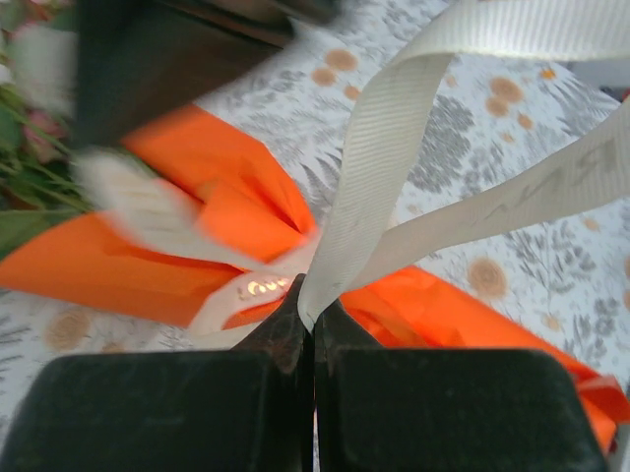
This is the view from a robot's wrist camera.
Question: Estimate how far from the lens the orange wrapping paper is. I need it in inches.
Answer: 10.3

